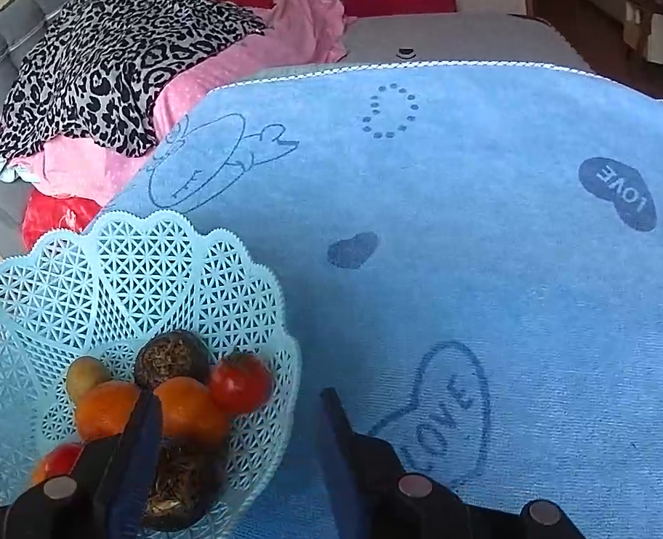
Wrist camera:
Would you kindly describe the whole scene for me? A light blue lattice basket with a scalloped rim sits at the lower left, holding orange and red round items that look like fruit or vegetables, along with a small yellowish-brown one and two dark, mottled ones. It rests on a blue cloth decorated with hearts and the word "LOVE", and the dark jaws of a gripper reach in from the bottom edge. Behind it are a black-and-white leopard-print cloth, pink fabric and a grey padded surface.
Can you tell how far the basket at 2,361 is from the camera? (in centimeters) approximately 21.8 centimeters
Distance of point 190,35 from camera < 61 centimeters? no
Check whether the distance from the camera to point 142,457 is below 20 centimeters. yes
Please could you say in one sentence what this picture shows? The picture shows a gripper's dark jaws near a light blue basket of round, fruit-like items on a blue heart-patterned cloth.
Distance of the blue towel at 533,281 from the lens? (in centimeters) approximately 24.7 centimeters
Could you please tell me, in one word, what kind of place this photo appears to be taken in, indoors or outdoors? Indoors
